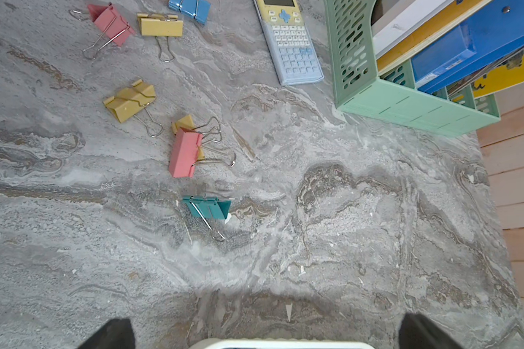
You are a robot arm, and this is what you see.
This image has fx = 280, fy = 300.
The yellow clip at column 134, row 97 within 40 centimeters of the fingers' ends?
yep
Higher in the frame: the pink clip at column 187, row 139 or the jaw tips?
the pink clip at column 187, row 139
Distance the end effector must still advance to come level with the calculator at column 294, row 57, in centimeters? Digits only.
39
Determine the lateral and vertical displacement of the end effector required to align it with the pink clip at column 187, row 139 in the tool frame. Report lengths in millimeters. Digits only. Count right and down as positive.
(-86, 28)
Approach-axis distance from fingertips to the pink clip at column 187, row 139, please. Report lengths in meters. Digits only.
0.23
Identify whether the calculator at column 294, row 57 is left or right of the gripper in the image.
right
